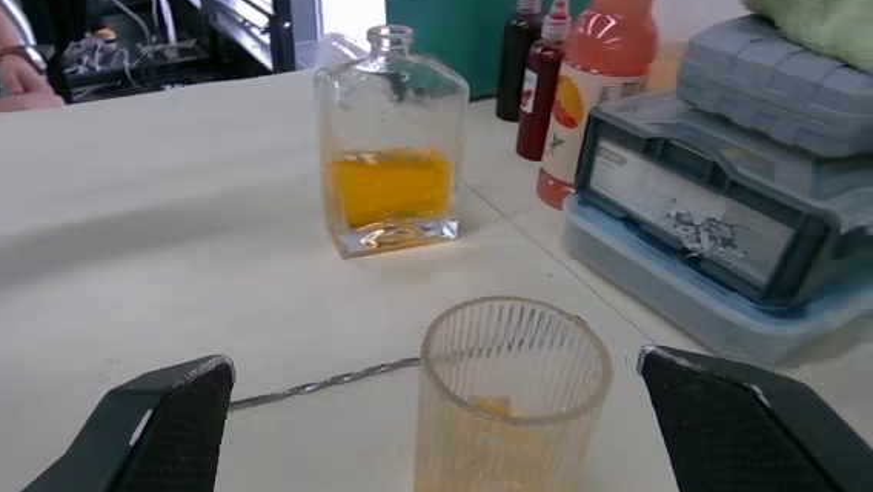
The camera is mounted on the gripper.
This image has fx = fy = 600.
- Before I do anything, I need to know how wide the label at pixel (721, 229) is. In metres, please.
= 0.033
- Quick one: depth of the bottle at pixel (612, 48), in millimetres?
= 405
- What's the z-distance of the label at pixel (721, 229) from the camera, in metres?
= 0.340
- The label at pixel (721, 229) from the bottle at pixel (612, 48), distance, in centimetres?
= 15.4
